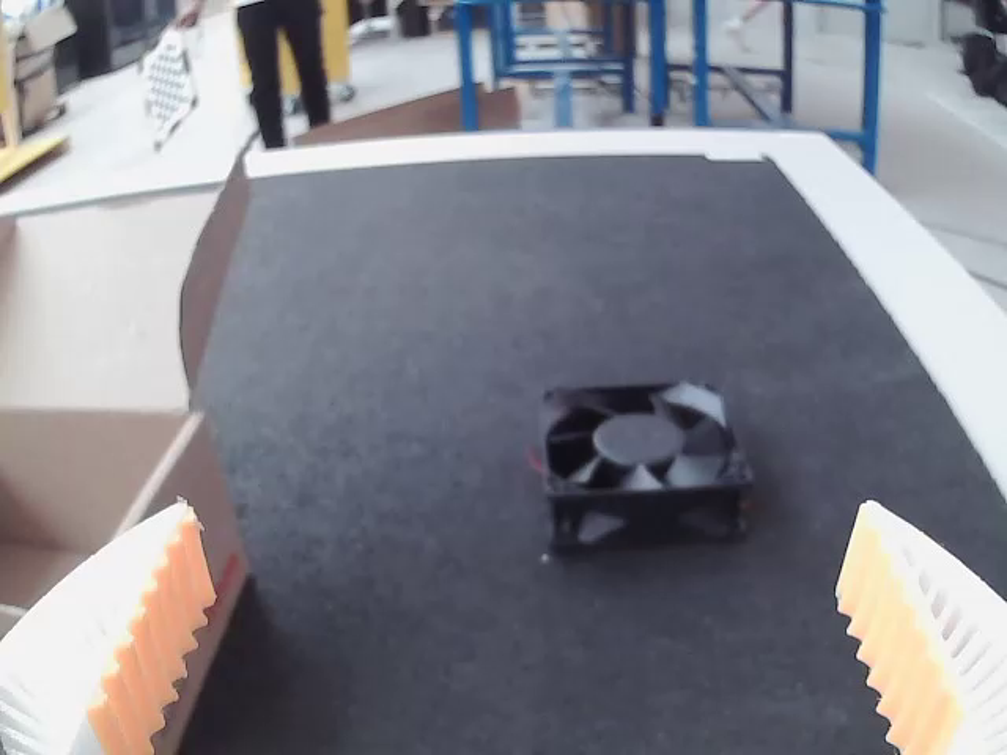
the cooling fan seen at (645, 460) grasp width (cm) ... 9.2
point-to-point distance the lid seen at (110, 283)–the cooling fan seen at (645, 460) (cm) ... 26.7
